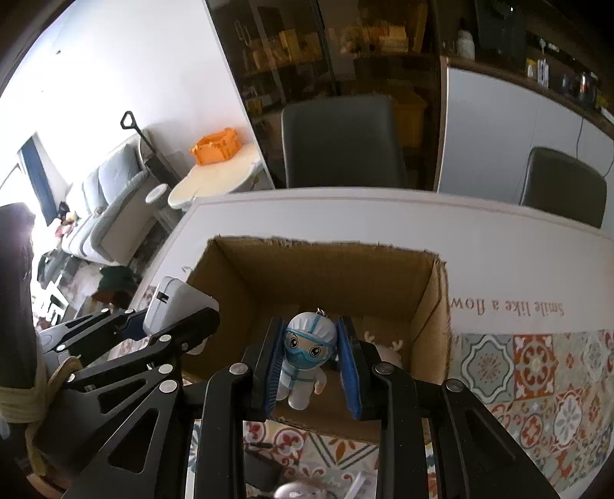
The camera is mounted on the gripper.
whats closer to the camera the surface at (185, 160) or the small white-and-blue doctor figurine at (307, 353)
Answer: The small white-and-blue doctor figurine at (307, 353)
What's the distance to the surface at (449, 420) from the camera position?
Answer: 5.1 cm
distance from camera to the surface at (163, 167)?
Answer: 143.7 cm
